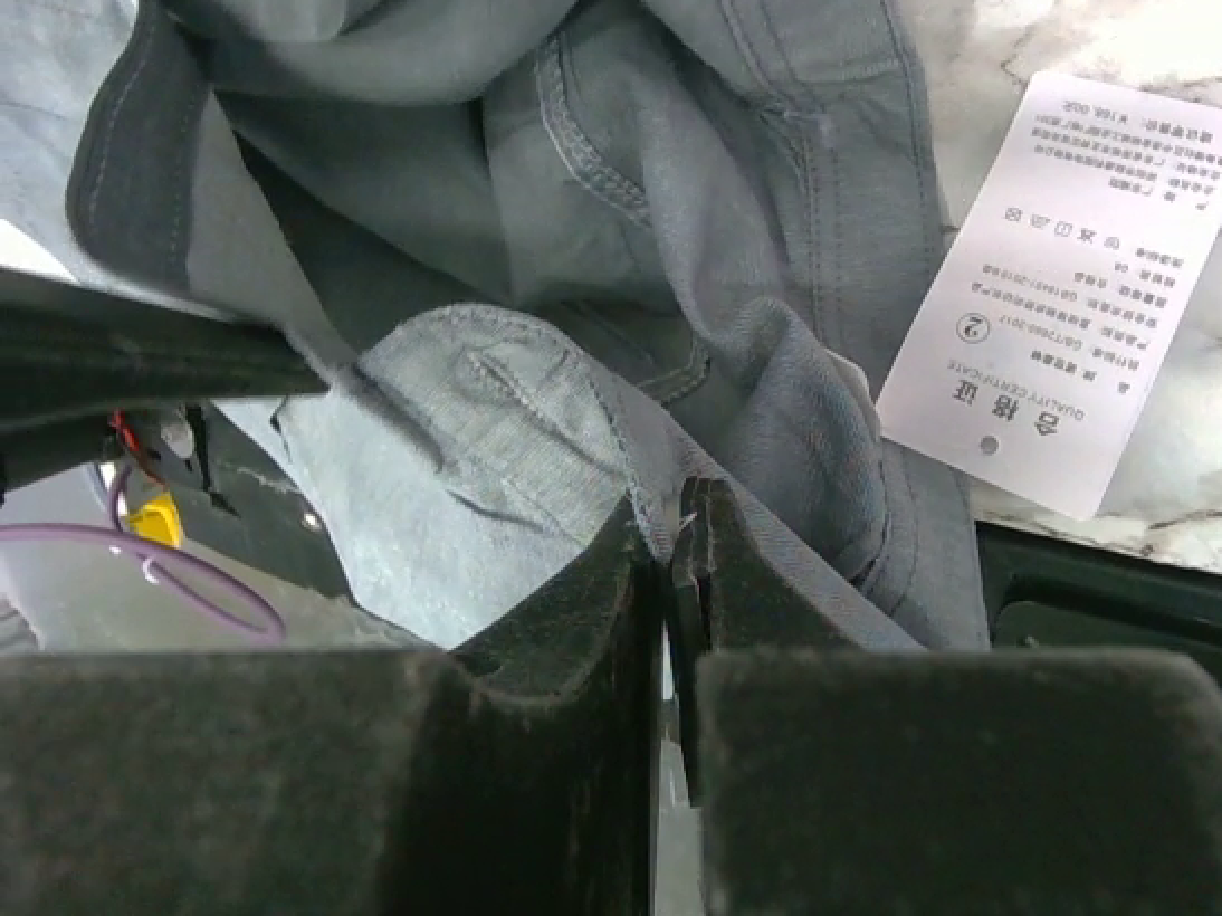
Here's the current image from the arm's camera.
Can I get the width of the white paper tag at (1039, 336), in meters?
~0.052 m.
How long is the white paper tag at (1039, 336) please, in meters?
~0.092 m.
